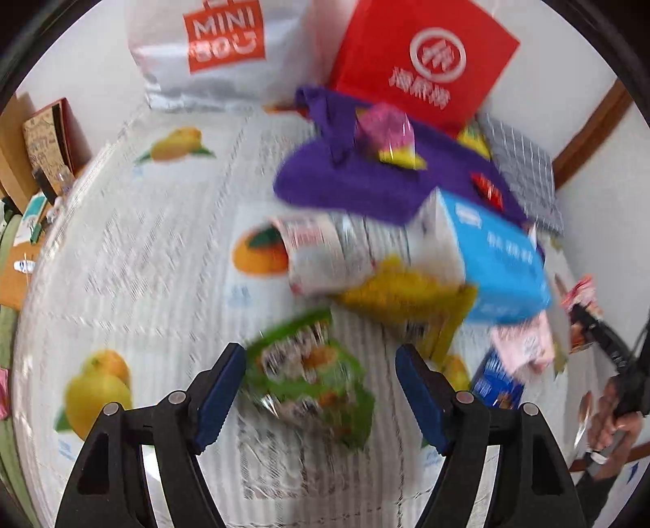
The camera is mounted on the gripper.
Prompt: Report the depth value at the white wrapped roll at [325, 256]. I need it in meters. Roughly is fine. Number only.
Response: 0.16

Prompt: Report the depth value at the yellow packet at [406, 297]. I need it in meters. Roughly is fine. Number only.
Response: 0.14

Prompt: Report the depth value at the blue tissue pack at [500, 260]. I need it in meters. Roughly is fine. Number only.
Response: 0.16

Prompt: Report the depth value at the green snack packet at [313, 378]. I need it in meters. Roughly is fine. Number only.
Response: 0.11

Prompt: Report the depth value at the spot at [323, 319]. I need it in meters. Roughly is fine. Number only.
Response: 0.14

Prompt: Report the depth value at the spot at [286, 163]. I need it in meters. Roughly is fine. Number only.
Response: 0.18

